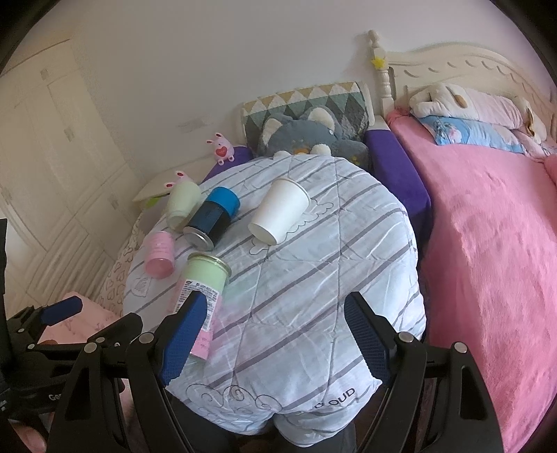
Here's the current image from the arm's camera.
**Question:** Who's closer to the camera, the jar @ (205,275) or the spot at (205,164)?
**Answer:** jar @ (205,275)

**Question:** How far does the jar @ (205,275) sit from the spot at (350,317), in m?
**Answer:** 0.195

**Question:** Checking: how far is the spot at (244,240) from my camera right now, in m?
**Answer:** 0.361

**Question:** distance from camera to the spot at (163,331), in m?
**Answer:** 0.079

